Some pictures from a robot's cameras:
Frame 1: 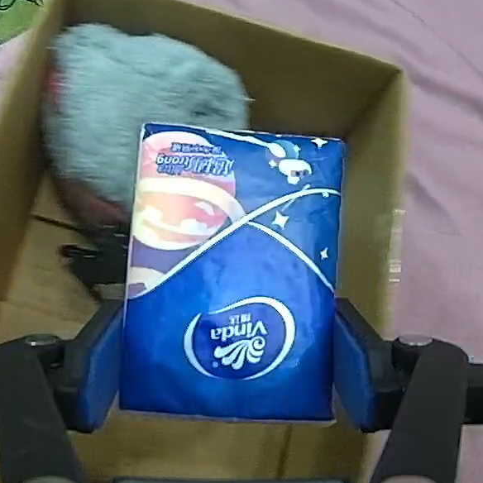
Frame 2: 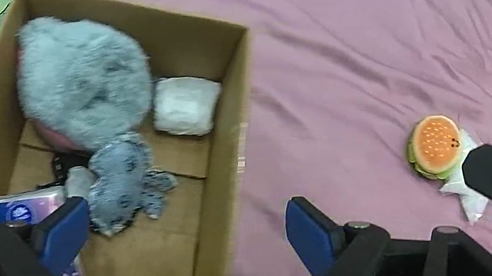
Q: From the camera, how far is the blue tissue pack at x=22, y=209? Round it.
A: Approximately 22cm.
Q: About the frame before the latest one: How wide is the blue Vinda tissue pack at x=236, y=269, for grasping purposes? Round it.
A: Looks like 5cm.
